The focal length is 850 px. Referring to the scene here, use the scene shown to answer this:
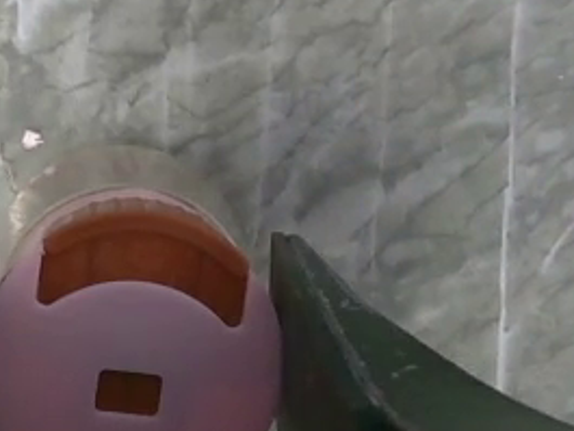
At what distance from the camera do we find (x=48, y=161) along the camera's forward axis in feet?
0.731

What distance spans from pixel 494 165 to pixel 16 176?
0.454ft

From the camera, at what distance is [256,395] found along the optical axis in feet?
0.406

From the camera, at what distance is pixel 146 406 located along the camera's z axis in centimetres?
11.9

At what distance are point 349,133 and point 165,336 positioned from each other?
138 millimetres

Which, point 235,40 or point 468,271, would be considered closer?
point 235,40

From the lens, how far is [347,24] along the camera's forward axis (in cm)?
24.2

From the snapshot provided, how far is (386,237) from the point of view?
0.826ft

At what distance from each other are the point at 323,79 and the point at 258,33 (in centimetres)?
2.3

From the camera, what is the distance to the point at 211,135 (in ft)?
0.769

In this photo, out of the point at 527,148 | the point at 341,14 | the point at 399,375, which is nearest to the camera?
the point at 399,375

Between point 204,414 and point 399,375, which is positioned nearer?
point 399,375

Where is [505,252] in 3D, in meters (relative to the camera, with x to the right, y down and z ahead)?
(0.064, 0.010, 0.263)

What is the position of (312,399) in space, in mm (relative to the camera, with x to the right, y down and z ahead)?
(3, 21, 99)

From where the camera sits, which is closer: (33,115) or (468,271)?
(33,115)

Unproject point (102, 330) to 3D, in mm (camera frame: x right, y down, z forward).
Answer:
(-25, 16, 116)

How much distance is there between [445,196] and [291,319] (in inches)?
5.75

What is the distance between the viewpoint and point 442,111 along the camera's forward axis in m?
0.252

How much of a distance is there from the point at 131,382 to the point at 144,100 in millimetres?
124

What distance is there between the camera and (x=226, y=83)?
0.234m

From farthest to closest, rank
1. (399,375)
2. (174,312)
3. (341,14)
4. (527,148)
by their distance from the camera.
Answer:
(527,148)
(341,14)
(174,312)
(399,375)

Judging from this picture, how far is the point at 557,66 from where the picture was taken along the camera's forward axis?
0.856 ft
